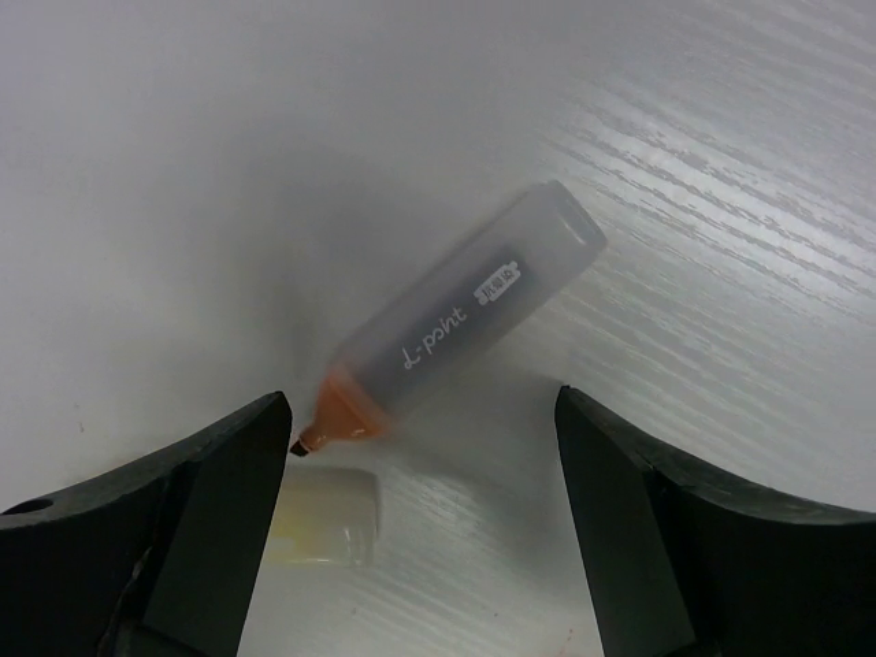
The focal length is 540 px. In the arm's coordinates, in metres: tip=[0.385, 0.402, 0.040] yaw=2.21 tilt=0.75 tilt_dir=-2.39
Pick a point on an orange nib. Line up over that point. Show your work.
Orange nib: at (336, 412)
Where the gripper would land: (423, 398)
Error right in the picture ~ -0.023 m
Error up in the picture ~ -0.003 m
Picture right, in the arm's axes = (cos(yaw), sin(yaw)) = (cos(2.21), sin(2.21)) = (-0.597, 0.803)
Picture up, in the arm's axes = (-sin(yaw), cos(yaw)) = (-0.803, -0.597)
Move = error right * picture right + error up * picture up = -0.023 * (-0.597, 0.803) + (-0.003) * (-0.803, -0.597) = (0.016, -0.017) m
Goal = tip + move = (0.385, 0.402) + (0.016, -0.017) = (0.401, 0.385) m
Distance to move = sqrt(0.016**2 + (-0.017)**2) = 0.023 m
Lined up to begin with (within 0.02 m)? 0.023 >= 0.02, so no
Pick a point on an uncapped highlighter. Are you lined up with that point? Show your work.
Uncapped highlighter: at (459, 308)
Where the gripper would land: (423, 398)
Error right in the picture ~ 0.010 m
Error up in the picture ~ 0.026 m
Picture right, in the arm's axes = (cos(yaw), sin(yaw)) = (cos(2.21), sin(2.21)) = (-0.597, 0.803)
Picture up, in the arm's axes = (-sin(yaw), cos(yaw)) = (-0.803, -0.597)
Move = error right * picture right + error up * picture up = 0.010 * (-0.597, 0.803) + 0.026 * (-0.803, -0.597) = (-0.027, -0.007) m
Goal = tip + move = (0.385, 0.402) + (-0.027, -0.007) = (0.358, 0.395) m
Distance to move = sqrt((-0.027)**2 + (-0.007)**2) = 0.028 m
Lined up (within 0.02 m)? 0.028 >= 0.02, so no
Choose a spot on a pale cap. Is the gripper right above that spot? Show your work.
Pale cap: at (325, 515)
Where the gripper would land: (423, 398)
Error right in the picture ~ -0.030 m
Error up in the picture ~ -0.035 m
Picture right, in the arm's axes = (cos(yaw), sin(yaw)) = (cos(2.21), sin(2.21)) = (-0.597, 0.803)
Picture up, in the arm's axes = (-sin(yaw), cos(yaw)) = (-0.803, -0.597)
Move = error right * picture right + error up * picture up = -0.030 * (-0.597, 0.803) + (-0.035) * (-0.803, -0.597) = (0.046, -0.003) m
Goal = tip + move = (0.385, 0.402) + (0.046, -0.003) = (0.431, 0.399) m
Distance to move = sqrt(0.046**2 + (-0.003)**2) = 0.046 m
Lined up (within 0.02 m)? 0.046 >= 0.02, so no
